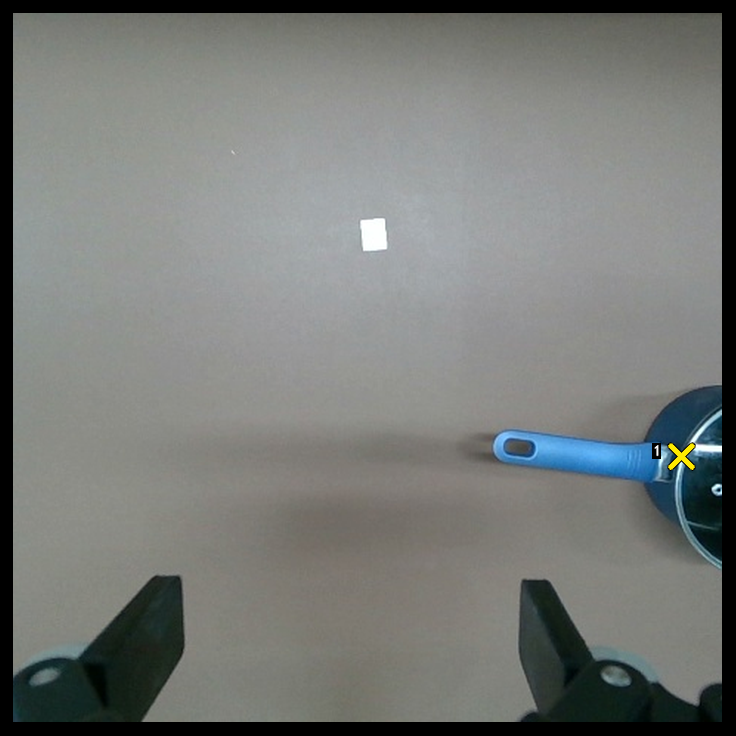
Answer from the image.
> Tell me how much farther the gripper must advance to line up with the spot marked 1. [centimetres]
about 35 centimeters
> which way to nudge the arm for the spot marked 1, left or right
right
